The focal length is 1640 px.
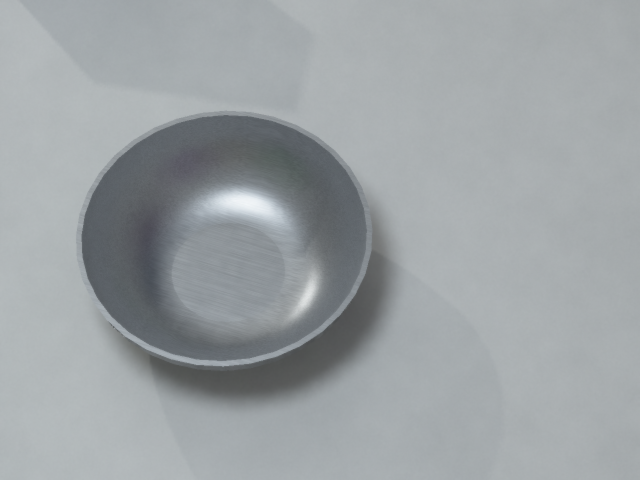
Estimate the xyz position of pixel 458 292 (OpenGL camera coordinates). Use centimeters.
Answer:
(7.8, -2.9, -92.2)

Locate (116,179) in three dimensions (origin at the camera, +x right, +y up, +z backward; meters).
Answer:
(-0.114, 0.034, -0.918)

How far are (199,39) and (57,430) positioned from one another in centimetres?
27.0

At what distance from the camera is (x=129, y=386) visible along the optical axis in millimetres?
893

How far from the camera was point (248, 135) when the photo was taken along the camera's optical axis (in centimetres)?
93.6

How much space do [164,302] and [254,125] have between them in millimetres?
112

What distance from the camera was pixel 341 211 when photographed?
0.919m

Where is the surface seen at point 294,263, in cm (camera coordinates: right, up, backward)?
(-1.4, -1.3, -92.7)

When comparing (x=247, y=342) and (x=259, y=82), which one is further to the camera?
(x=259, y=82)

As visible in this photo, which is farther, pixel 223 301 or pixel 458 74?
pixel 458 74

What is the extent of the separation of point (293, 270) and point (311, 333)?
76 mm

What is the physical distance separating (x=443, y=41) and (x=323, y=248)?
0.171m

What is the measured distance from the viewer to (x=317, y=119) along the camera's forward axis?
0.982 metres

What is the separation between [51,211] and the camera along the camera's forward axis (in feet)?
3.117

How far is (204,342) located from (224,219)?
0.265ft

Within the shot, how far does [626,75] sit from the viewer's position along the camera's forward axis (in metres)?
0.997

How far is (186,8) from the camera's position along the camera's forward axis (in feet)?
3.362

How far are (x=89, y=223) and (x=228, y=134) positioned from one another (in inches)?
3.82

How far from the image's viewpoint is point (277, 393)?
35.08 inches

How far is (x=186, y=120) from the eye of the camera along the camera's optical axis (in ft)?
3.034
